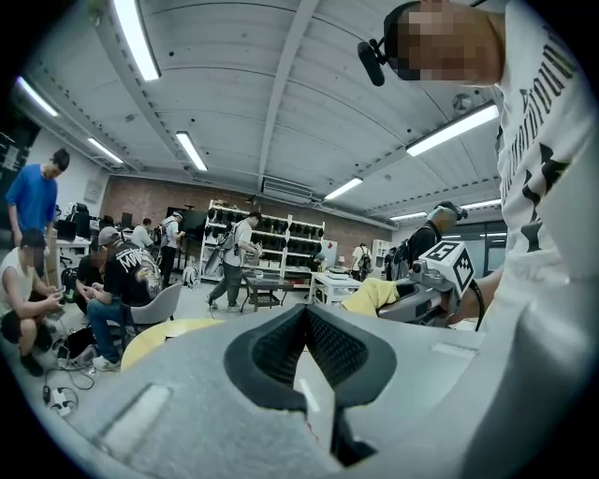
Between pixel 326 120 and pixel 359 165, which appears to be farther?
pixel 359 165

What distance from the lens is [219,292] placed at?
6.709 feet

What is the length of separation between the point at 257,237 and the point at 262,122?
262.1cm

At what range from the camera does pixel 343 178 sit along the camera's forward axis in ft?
10.49

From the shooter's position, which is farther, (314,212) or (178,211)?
(314,212)

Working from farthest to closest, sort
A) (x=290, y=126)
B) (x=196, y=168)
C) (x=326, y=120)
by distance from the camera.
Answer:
(x=196, y=168), (x=290, y=126), (x=326, y=120)

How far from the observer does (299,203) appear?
4503 mm

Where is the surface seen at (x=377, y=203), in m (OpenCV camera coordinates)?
(2.511, -1.110, 4.326)

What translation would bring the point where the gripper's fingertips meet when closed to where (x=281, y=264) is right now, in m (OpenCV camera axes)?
(-0.573, 0.696, 3.670)

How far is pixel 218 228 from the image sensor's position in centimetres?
319.1

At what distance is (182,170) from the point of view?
3.20m

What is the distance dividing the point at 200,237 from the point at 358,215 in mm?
5085

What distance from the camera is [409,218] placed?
4543 millimetres

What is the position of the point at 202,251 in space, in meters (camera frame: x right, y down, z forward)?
(-2.391, 0.348, 2.996)

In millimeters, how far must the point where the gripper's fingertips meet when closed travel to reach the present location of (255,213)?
2335

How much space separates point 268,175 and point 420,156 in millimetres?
3280

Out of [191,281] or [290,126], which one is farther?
[191,281]

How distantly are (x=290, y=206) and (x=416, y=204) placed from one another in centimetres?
383.6

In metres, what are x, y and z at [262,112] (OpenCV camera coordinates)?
(-0.564, -1.774, 1.599)

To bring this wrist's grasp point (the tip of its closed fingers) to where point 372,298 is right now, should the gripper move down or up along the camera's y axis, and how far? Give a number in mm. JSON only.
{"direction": "down", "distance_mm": 41}

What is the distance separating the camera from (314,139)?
2.09m

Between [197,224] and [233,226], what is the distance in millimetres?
2081

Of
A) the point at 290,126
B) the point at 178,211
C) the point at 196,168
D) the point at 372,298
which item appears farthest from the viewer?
the point at 196,168

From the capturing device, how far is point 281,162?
290.2cm

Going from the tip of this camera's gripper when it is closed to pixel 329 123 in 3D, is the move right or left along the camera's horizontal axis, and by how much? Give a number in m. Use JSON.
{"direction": "right", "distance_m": 0.390}

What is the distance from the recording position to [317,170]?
305.5cm

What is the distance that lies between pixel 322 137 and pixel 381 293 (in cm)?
249.8
